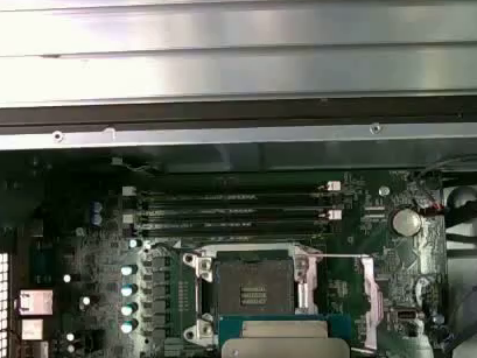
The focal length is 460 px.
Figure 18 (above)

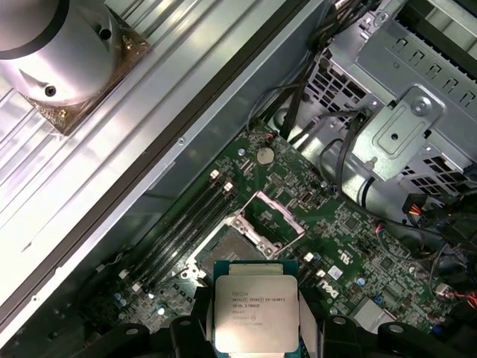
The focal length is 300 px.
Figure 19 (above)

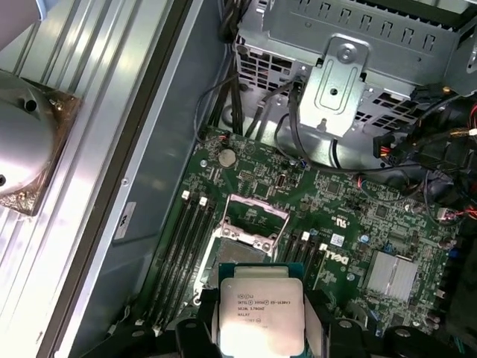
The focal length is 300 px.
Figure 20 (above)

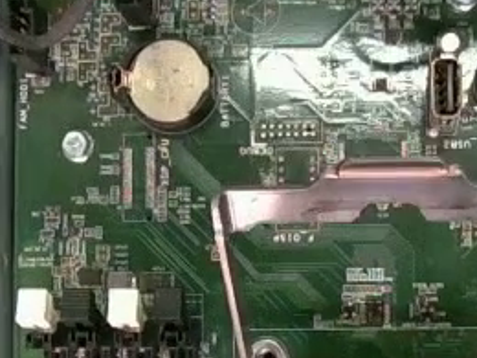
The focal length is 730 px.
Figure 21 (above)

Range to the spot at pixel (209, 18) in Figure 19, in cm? 38.0 cm
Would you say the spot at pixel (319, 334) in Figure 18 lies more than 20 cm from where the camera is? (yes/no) no
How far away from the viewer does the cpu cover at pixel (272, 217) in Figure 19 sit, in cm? 33.4 cm
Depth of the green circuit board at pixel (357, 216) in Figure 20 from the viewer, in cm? 32.4 cm
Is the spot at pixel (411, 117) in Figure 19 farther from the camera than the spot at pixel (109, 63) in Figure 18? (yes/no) no
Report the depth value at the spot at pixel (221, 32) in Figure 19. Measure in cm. 37.7 cm
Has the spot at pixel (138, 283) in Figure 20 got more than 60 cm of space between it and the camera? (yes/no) no
